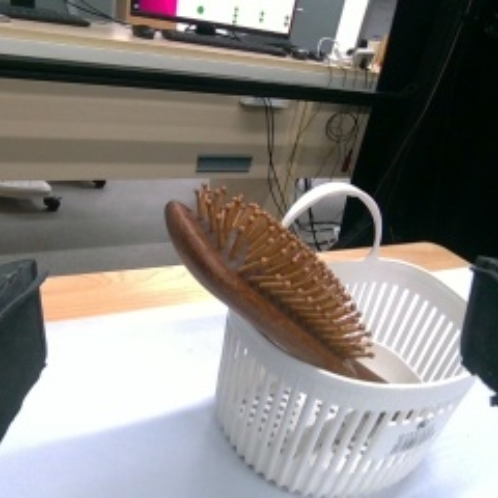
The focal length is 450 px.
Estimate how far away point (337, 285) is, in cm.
22.6
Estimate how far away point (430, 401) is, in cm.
22.7
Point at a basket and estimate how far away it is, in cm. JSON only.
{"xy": [333, 432], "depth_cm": 23.3}
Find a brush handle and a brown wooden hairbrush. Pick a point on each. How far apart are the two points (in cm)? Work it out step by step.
Brush handle: at (216, 277), depth: about 18.1 cm
Brown wooden hairbrush: at (247, 258), depth: about 19.2 cm
Gap across the image: about 1.5 cm
Depth gap = 19.2 - 18.1 = 1.1 cm
Distance = sqrt(gap across the image^2 + depth gap^2) = sqrt(1.5^2 + 1.1^2) = 1.9 cm
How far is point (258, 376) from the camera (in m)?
0.242
